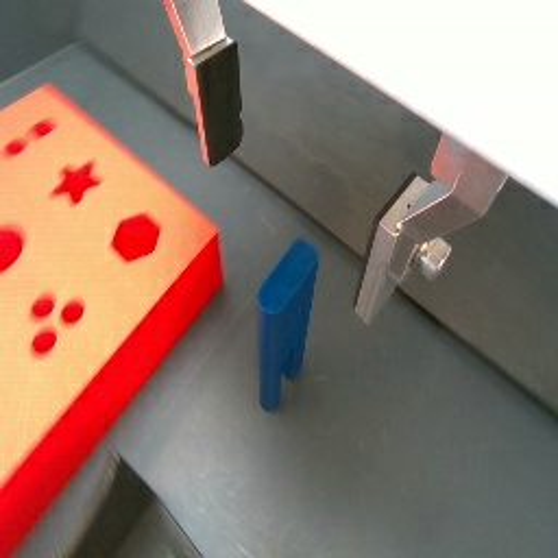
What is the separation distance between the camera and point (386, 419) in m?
0.242

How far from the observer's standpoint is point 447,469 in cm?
22.7

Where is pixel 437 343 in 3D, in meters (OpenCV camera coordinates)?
(0.131, 0.038, 0.270)

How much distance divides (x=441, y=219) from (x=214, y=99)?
8.9cm

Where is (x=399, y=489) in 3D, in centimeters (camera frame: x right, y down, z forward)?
(8.4, 10.4, 22.1)

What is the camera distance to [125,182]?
10.59 inches

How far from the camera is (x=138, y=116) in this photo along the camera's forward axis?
0.388m

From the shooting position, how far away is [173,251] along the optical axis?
9.43 inches

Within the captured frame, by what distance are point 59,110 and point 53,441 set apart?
0.758 ft

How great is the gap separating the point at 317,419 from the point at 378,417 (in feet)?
0.144

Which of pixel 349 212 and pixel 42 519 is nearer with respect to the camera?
pixel 42 519

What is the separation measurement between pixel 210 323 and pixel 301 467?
4.22 inches

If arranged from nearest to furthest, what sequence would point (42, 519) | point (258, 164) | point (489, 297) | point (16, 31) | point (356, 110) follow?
point (42, 519) < point (489, 297) < point (356, 110) < point (258, 164) < point (16, 31)

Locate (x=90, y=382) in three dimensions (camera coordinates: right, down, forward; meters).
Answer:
(-0.106, 0.045, 0.197)

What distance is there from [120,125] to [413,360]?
351 millimetres

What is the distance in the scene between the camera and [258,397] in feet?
0.809

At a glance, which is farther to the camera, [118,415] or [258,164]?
[258,164]

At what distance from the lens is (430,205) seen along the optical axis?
0.101m

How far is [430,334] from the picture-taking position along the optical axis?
0.273m

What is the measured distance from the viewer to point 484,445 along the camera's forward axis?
0.235 metres

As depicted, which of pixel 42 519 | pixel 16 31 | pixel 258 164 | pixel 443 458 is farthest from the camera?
pixel 16 31

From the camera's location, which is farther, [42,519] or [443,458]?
[443,458]

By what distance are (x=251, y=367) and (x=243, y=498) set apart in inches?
2.69
